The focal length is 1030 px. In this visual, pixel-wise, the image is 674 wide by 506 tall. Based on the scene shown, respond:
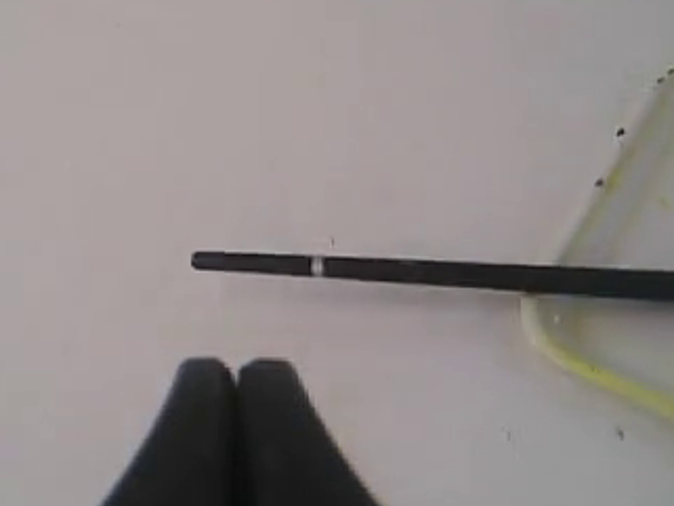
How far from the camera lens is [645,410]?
1.372 ft

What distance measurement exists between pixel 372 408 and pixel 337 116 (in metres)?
0.173

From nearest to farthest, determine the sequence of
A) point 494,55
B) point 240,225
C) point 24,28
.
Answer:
point 240,225 → point 494,55 → point 24,28

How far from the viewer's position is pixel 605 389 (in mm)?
424

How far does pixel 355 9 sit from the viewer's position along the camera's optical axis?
0.595 meters

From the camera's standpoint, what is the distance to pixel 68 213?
1.679 ft

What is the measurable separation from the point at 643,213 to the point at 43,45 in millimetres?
353

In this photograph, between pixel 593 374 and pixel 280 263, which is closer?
pixel 593 374

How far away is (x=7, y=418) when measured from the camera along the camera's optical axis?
1.437 feet

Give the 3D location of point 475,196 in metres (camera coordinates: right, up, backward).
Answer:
(0.064, 0.027, -0.494)

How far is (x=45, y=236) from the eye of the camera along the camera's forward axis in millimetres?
503

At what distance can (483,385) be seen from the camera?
43.1 centimetres

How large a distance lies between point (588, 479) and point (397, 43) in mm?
266

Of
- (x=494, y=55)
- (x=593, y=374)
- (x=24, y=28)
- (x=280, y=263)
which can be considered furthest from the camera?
(x=24, y=28)

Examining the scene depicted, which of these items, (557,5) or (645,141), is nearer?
(645,141)

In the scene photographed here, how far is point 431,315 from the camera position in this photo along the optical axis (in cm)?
45.3

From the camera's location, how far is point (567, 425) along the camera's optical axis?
41.7 centimetres

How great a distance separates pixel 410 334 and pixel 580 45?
0.204m

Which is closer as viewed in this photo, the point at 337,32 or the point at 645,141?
the point at 645,141

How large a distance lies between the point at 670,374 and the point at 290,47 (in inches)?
10.61

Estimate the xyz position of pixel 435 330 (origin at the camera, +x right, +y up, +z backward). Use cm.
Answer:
(4.1, -3.2, -44.8)

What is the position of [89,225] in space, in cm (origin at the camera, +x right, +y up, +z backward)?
(-12.3, 1.3, -50.4)

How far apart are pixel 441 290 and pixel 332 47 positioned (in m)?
0.180
